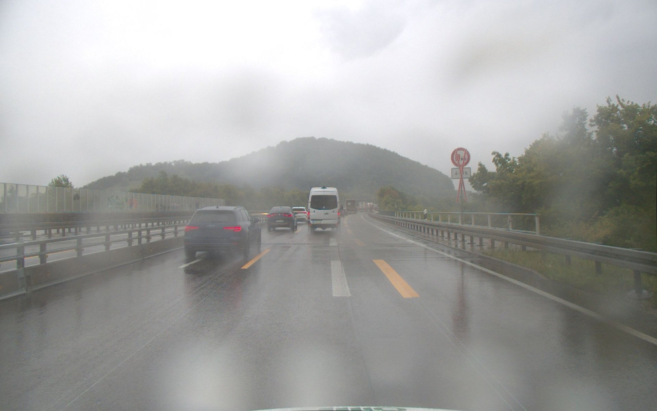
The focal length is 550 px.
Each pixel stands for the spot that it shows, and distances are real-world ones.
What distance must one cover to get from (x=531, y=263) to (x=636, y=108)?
815 inches

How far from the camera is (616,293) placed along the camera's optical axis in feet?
30.5

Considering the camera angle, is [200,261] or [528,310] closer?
[200,261]

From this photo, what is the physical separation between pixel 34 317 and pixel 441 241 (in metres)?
15.6

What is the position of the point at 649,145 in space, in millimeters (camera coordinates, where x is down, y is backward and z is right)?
(-2877, -29515, 16851)

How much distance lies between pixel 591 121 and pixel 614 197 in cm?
469

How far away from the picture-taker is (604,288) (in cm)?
975

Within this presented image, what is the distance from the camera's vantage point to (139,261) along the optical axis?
15183mm

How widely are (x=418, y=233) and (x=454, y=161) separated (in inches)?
120

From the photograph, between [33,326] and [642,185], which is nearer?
[33,326]

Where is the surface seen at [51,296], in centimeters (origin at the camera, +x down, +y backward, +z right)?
(166, -1021, -522)

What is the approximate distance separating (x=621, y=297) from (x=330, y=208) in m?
23.6

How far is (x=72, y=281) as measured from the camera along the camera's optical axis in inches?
436

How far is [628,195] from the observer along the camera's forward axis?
2817cm

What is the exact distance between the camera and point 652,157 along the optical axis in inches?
1063

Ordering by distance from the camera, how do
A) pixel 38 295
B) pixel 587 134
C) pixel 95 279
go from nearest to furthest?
1. pixel 38 295
2. pixel 95 279
3. pixel 587 134

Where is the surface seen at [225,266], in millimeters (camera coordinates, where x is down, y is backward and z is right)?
(1490, -13426, -2629)

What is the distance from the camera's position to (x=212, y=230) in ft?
47.8

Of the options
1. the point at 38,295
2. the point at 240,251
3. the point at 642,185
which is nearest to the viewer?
the point at 38,295

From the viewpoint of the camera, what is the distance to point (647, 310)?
827 cm

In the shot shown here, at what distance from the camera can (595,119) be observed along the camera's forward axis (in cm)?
3137

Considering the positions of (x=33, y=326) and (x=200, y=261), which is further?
(x=200, y=261)

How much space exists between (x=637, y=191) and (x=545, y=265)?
1932 centimetres
